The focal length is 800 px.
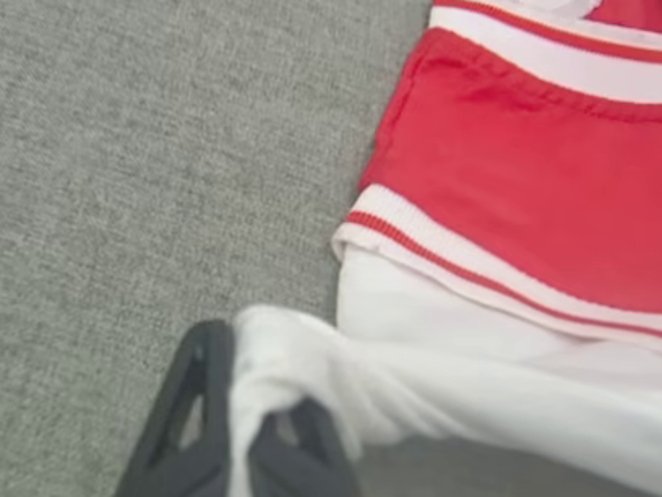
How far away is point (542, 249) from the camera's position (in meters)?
0.191

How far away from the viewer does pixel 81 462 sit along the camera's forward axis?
0.132 metres

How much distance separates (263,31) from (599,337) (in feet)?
0.363

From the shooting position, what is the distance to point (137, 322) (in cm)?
14.8

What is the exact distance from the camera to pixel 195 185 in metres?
0.171

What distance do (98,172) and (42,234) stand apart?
0.064 feet

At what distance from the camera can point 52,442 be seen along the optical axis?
132 millimetres

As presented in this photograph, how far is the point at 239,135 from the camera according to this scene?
183 millimetres

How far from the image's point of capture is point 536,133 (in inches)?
8.47

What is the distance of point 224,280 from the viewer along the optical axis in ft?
0.526

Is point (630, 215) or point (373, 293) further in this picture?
point (630, 215)

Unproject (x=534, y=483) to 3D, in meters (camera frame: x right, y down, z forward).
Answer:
(0.041, 0.048, 0.163)

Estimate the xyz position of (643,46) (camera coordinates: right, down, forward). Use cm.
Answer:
(9.1, -5.9, 24.3)

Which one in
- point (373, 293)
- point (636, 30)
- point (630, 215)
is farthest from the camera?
point (636, 30)

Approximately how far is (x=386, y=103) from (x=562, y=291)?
0.212 feet

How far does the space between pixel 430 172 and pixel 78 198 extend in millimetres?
83

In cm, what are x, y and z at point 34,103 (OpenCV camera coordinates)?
(-6.4, -3.2, 17.0)

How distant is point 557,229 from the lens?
19.7 cm

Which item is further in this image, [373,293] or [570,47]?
[570,47]

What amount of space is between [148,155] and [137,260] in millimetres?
28

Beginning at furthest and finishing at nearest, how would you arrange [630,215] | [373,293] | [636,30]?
1. [636,30]
2. [630,215]
3. [373,293]
